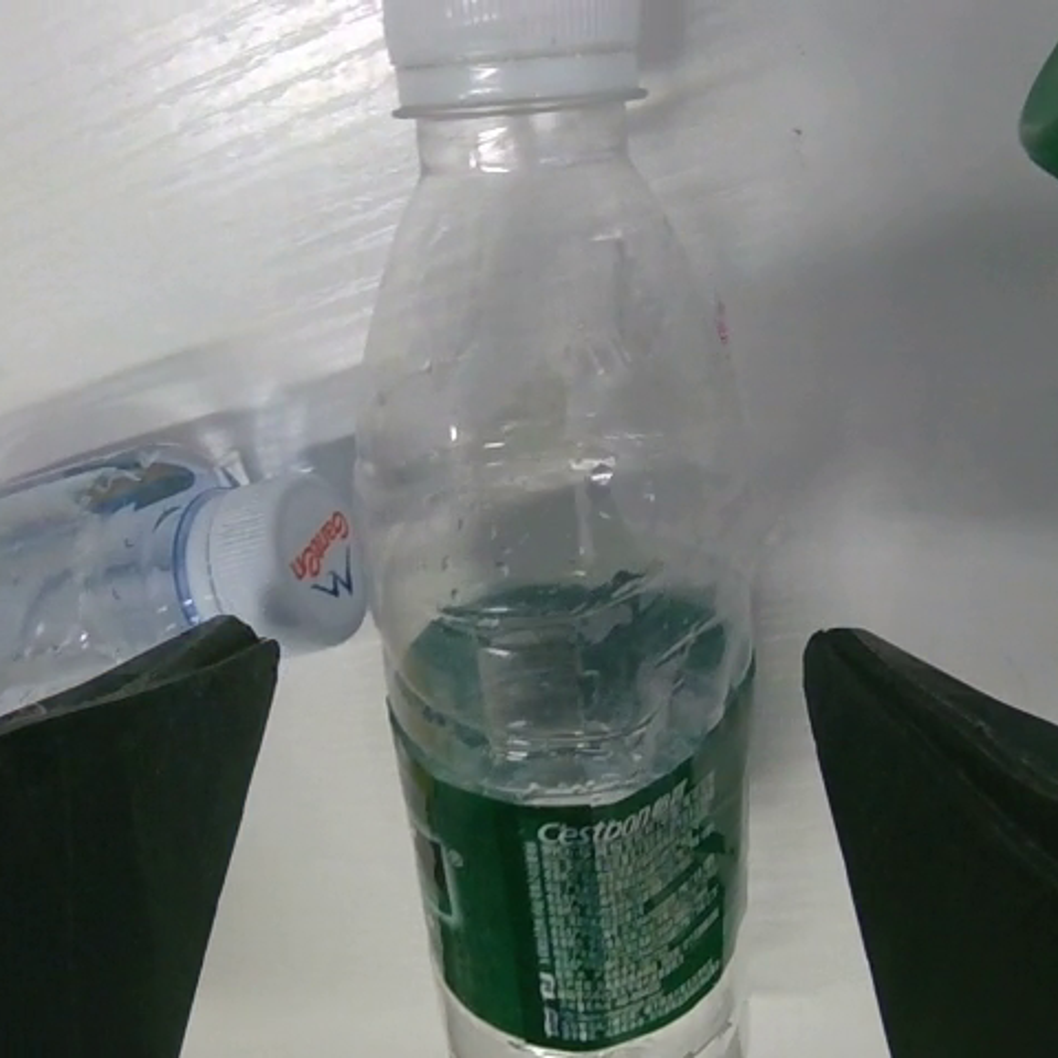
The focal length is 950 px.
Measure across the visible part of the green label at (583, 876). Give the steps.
Actual size ≈ 5.5 cm
Opposite edges: (426, 900), (742, 852)
Size in pixels = sqrt((742 - 426)^2 + (900 - 852)^2) = 320 px
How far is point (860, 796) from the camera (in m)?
0.12
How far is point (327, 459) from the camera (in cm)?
18.9
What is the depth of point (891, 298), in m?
0.16
